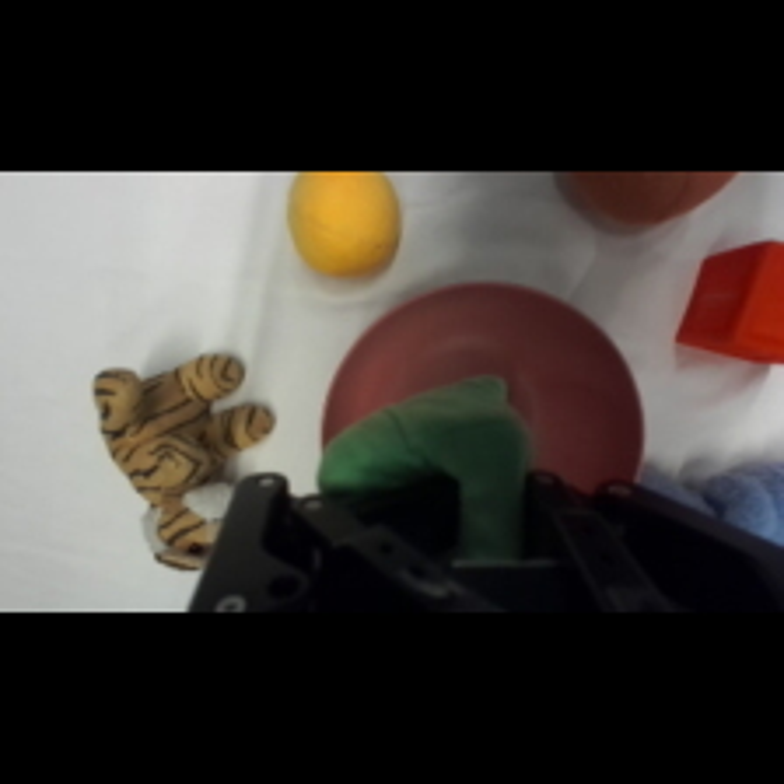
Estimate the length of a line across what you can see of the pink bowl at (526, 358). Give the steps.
True size ≈ 16.3 cm
Edges: (348, 354), (639, 402)
Size in the image = √((639 − 348)² + (402 − 354)²) = 295 px
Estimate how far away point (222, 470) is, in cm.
31.3
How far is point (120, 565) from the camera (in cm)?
33.2
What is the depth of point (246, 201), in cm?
28.7
